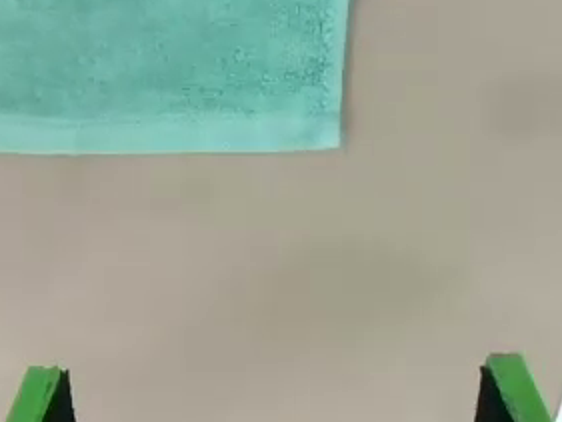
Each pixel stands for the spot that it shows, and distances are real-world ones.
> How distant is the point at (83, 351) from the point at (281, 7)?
0.196 m
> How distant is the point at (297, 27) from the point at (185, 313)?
0.146 m
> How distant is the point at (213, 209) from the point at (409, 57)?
0.108 m
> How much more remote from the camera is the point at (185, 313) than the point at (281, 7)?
0.062 m
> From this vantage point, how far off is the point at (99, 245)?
0.328 m
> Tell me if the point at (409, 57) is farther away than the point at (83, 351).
no
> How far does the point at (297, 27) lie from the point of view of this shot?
0.285 m
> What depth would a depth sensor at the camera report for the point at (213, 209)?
0.320 m
